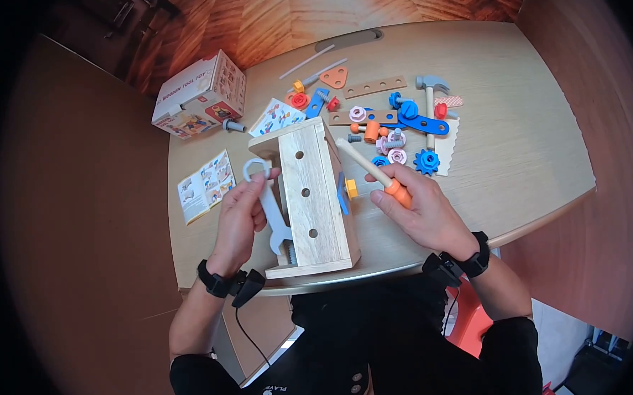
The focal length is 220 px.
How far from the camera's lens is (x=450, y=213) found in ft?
0.724

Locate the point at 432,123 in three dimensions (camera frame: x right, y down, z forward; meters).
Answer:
(0.211, -0.137, 0.344)

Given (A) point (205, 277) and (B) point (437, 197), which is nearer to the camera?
(B) point (437, 197)

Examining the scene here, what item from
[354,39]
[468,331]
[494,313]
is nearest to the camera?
[494,313]

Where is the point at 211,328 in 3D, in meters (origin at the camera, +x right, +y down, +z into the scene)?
(-0.172, 0.208, 0.274)

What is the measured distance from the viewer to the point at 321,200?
27.6 centimetres

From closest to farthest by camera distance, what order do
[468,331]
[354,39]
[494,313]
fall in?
[494,313] < [354,39] < [468,331]

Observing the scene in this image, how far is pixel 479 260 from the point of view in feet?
0.668

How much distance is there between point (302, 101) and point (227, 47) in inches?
9.71

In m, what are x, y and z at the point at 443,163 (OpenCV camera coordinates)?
(0.230, -0.062, 0.345)

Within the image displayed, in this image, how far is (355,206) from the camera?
0.383m

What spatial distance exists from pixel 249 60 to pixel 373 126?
383 mm

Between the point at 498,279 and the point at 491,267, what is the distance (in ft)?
0.091

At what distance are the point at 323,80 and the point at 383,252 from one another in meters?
0.376

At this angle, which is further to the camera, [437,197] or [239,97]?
[239,97]

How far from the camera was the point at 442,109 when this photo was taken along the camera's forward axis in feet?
1.067

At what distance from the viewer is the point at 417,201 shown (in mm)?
229

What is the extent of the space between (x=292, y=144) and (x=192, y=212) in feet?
1.166

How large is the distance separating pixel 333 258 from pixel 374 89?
0.344 meters

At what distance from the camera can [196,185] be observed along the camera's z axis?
1.610 ft

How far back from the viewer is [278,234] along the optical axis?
0.302 meters

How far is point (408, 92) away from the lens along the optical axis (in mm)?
384

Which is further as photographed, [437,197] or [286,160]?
[286,160]
